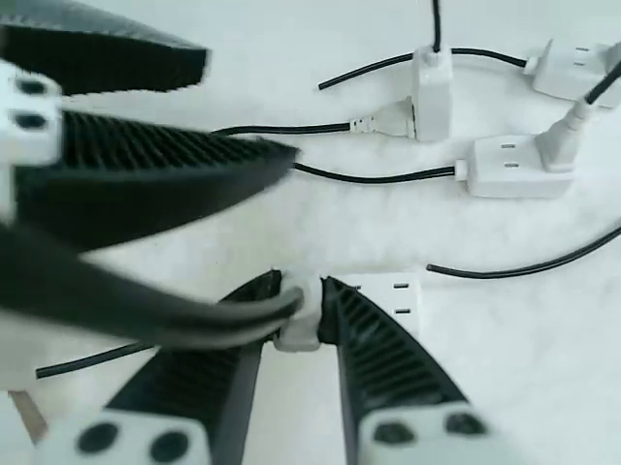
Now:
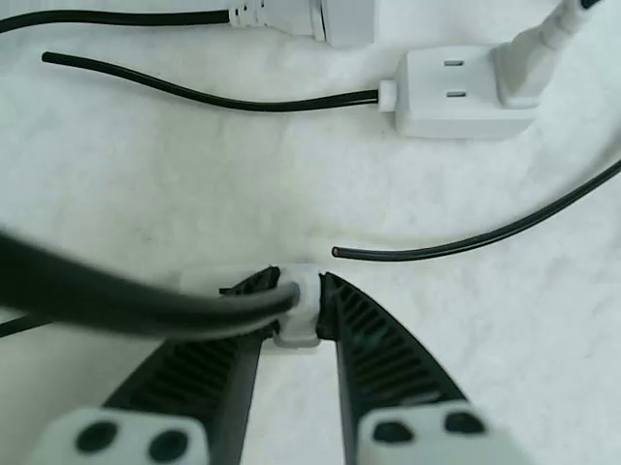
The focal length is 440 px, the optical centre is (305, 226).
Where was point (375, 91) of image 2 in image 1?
[452, 167]
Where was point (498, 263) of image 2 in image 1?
[558, 284]
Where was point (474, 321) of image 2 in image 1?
[543, 328]
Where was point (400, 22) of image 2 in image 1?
[467, 125]
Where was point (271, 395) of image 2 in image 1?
hidden
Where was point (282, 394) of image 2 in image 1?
hidden
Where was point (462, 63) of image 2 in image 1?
[514, 146]
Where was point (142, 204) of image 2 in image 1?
[289, 242]
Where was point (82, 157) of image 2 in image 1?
[251, 213]
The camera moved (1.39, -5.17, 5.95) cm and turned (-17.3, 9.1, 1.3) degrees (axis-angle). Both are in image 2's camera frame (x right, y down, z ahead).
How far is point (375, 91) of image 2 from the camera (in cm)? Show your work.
In image 1: (452, 167)
Lens distortion: small
Corrected for the turn = (452, 167) rotated by (17.3, -9.1, -1.3) degrees = (384, 24)
Shift in y = 24 - 91 = -67 px
Pixels from centre = 24 - 226 = -202 px
Depth = (focal length × move down - pixels from centre × move ahead) / shift = (440 × (-5.17) - (-202) × 5.95) / (-67) = (-2274.8 - (-1201.9)) / (-67) = -1072.9 / (-67) = 16.0 cm
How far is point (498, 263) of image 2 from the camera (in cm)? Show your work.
In image 1: (558, 284)
Lens distortion: small
Corrected for the turn = (558, 284) rotated by (17.3, -9.1, -1.3) degrees = (473, 146)
Shift in y = 146 - 263 = -117 px
Pixels from centre = 146 - 226 = -80 px
Depth = (focal length × move down - pixels from centre × move ahead) / shift = (440 × (-5.17) - (-80) × 5.95) / (-117) = (-2274.8 - (-476)) / (-117) = -1798.8 / (-117) = 15.4 cm
